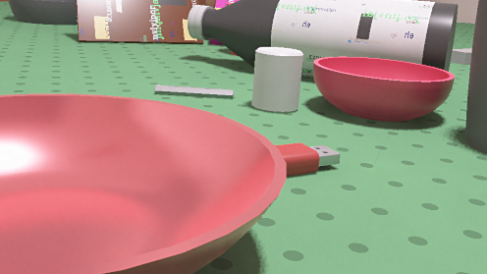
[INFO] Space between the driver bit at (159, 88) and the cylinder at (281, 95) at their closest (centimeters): 1.5
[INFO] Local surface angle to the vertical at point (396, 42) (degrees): 8
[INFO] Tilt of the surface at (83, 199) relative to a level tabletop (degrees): 0
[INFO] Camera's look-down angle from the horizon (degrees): 17
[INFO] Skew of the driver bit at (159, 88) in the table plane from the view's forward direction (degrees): 88
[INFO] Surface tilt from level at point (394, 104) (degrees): 61
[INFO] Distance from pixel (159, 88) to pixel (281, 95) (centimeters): 7.9
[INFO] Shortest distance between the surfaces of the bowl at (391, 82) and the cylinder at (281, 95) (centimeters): 0.9
